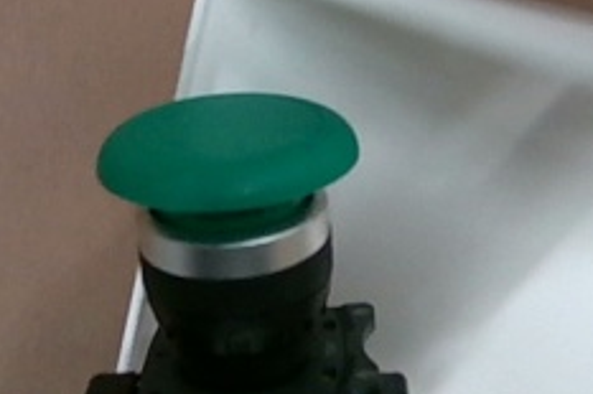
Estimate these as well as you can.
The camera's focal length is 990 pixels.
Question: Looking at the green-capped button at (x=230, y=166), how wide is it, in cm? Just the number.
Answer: 4

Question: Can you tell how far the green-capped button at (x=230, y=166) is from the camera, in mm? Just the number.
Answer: 136

